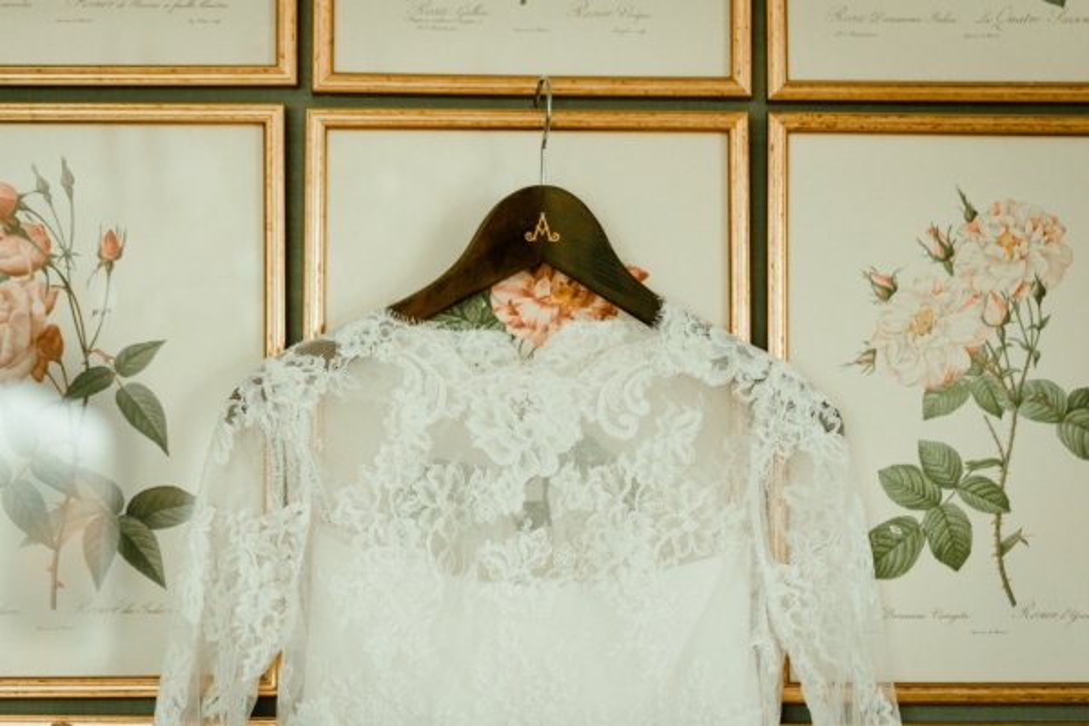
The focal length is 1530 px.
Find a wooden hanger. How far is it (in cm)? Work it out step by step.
Position in the image: (536, 245)
Endpoints: (391, 307), (608, 242)
Size in pixels = sqrt((608 - 391)^2 + (307 - 242)^2) = 227 px
Physical size: about 17.5 cm
Distance = focal length * physical size / size in pixels = 1530 * 17.5 / 227 = 118.0 cm
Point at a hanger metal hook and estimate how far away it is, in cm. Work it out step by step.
Position in the image: (547, 118)
Endpoints: (543, 77), (543, 184)
Size in pixels = 184 - 77 = 107 px
Physical size: about 8.6 cm
Distance = focal length * physical size / size in pixels = 1530 * 8.6 / 107 = 123.0 cm
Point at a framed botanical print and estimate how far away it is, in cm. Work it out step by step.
Position in the image: (489, 156)
Endpoints: (307, 200), (746, 196)
Size in pixels = sqrt((746 - 307)^2 + (200 - 196)^2) = 439 px
Physical size: about 35.9 cm
Distance = focal length * physical size / size in pixels = 1530 * 35.9 / 439 = 125.1 cm
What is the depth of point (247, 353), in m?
1.248
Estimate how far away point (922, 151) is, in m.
1.263
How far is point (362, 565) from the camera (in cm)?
114.7
